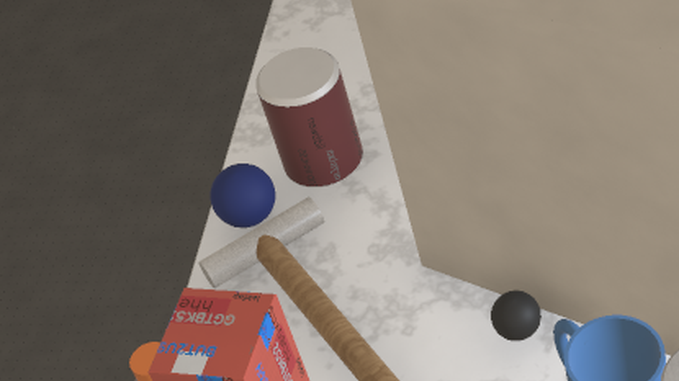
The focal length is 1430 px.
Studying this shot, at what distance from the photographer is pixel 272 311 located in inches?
37.84

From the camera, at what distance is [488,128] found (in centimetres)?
101.8

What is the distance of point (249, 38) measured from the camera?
8.062 ft

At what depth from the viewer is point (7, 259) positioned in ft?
7.261

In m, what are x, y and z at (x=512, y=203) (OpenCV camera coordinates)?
(0.130, 0.010, 1.067)

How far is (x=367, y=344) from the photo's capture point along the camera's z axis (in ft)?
3.738

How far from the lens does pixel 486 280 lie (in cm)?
116.7

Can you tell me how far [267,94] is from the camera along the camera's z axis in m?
1.233

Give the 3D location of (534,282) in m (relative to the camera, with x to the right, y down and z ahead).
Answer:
(0.154, 0.073, 1.128)

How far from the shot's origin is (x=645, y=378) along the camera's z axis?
1.042 m
